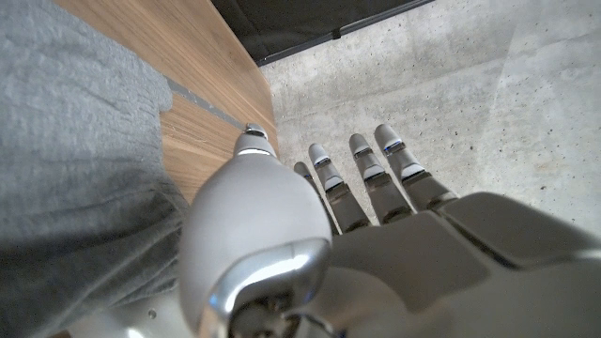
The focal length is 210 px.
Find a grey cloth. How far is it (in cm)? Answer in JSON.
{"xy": [92, 203], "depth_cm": 15.9}
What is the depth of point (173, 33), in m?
0.323
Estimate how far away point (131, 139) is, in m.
0.218
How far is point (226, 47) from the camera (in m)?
0.496
